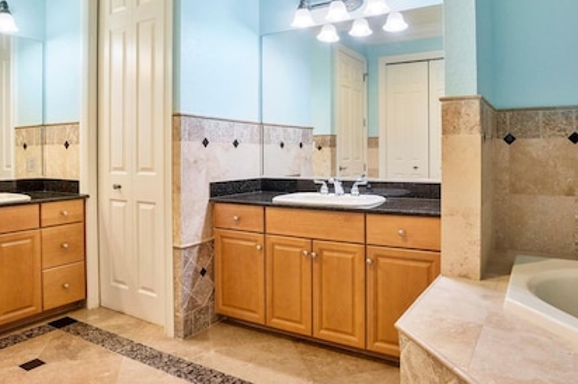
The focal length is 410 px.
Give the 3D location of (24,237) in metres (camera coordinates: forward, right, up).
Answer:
(2.60, -1.63, -0.27)

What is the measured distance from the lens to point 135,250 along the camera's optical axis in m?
2.75

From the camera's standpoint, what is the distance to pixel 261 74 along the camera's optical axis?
2955 millimetres

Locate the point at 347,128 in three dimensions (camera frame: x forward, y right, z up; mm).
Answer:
(2717, 386, 429)

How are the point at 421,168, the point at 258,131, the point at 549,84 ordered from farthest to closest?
the point at 258,131 → the point at 421,168 → the point at 549,84

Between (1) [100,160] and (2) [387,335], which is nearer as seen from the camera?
(2) [387,335]

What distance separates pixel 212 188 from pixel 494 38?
1.82m

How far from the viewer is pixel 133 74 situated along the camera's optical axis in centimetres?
261

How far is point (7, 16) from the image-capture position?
2.79 metres

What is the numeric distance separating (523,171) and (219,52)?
1.89 m

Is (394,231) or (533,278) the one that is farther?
(394,231)

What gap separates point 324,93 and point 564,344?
200 centimetres

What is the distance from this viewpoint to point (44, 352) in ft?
7.69

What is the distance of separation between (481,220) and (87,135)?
249 centimetres

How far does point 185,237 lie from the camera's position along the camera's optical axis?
2.46 meters

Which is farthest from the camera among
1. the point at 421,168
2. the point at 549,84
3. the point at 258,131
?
the point at 258,131

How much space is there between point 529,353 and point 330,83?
2028mm

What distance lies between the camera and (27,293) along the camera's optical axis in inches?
103

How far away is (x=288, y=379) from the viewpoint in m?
2.07

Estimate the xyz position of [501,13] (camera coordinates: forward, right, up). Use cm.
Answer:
(206, 110, 93)

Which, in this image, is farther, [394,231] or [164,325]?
[164,325]

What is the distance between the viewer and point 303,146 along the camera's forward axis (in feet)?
9.56

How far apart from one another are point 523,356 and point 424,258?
88 cm
